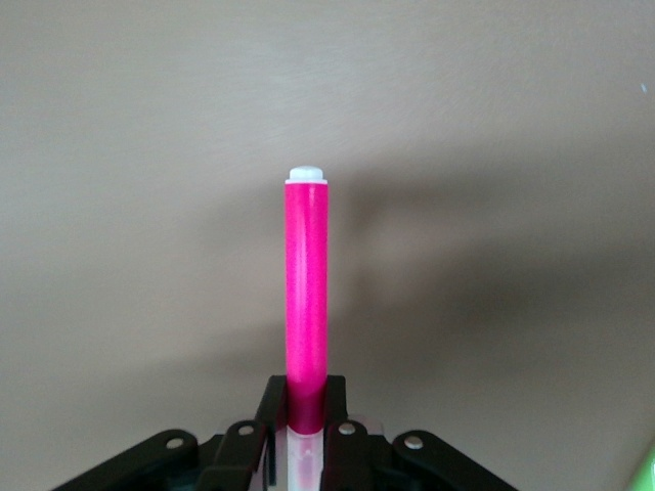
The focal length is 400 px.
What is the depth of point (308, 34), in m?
0.171
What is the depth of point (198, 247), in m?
0.204
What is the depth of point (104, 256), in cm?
20.7
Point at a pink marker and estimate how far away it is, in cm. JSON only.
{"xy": [305, 186], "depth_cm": 13.0}
